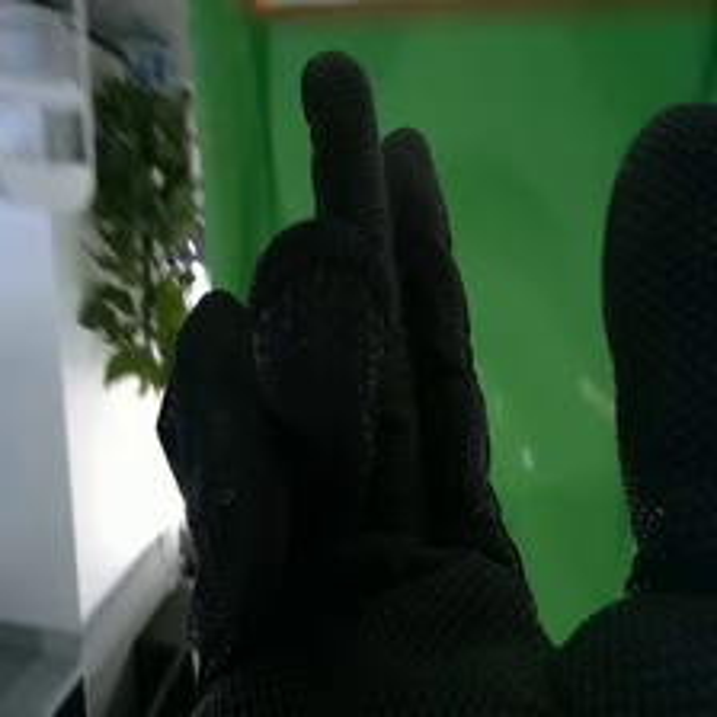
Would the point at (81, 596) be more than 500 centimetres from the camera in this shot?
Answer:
No
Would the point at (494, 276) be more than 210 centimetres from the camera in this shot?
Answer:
No
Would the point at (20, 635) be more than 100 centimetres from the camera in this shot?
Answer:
Yes
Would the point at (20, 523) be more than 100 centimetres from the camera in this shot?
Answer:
Yes
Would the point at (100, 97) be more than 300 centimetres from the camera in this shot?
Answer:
No
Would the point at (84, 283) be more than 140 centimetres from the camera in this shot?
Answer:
Yes
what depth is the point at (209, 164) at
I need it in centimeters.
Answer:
128 centimetres
